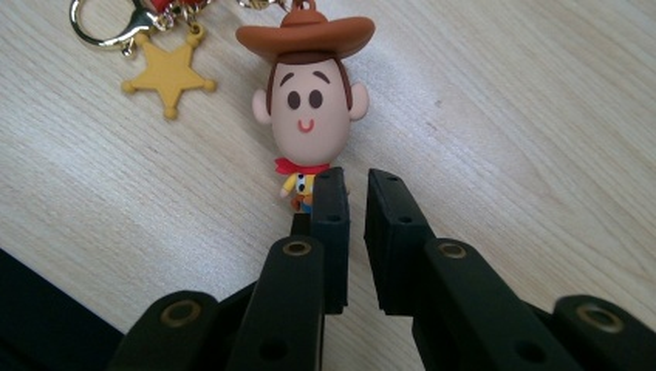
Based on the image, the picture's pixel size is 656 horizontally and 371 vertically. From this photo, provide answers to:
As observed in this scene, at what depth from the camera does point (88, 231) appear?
4.32 inches

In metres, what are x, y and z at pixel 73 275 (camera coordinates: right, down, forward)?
(-0.082, 0.030, 0.108)

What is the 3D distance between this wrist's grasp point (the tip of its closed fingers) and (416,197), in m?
0.027

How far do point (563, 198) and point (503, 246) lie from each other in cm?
3.2

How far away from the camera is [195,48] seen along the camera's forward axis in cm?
11.6

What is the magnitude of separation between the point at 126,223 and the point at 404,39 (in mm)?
118

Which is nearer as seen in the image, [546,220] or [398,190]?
[398,190]

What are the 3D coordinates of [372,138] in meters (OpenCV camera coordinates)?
(0.016, -0.017, 0.123)

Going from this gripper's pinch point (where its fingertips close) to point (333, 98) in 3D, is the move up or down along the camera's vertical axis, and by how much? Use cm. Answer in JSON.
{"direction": "up", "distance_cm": 2.9}

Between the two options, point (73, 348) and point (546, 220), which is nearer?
point (73, 348)

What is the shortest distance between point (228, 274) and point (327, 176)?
0.175ft

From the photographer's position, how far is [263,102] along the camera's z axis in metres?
0.091

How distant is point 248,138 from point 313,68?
4.3 cm

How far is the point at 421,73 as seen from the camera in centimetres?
12.7

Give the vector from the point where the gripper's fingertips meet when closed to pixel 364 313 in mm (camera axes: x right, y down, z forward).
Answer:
(4, 39, 8)

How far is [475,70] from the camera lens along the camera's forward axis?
12.9cm

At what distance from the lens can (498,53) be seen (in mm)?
131

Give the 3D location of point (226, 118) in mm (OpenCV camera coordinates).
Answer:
(-35, -23, 117)

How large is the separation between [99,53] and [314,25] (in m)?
0.083

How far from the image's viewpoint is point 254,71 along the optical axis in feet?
0.392

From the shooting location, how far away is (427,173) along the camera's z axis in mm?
125

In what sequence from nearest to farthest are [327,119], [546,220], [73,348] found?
[327,119], [73,348], [546,220]

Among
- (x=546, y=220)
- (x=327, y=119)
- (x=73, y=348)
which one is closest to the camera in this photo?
(x=327, y=119)

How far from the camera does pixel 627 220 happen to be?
5.27 inches

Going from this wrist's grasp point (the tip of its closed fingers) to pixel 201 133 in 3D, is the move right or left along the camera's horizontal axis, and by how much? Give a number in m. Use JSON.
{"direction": "left", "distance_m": 0.052}

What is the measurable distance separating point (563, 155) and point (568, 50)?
0.043 m

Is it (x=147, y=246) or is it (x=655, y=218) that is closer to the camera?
(x=147, y=246)
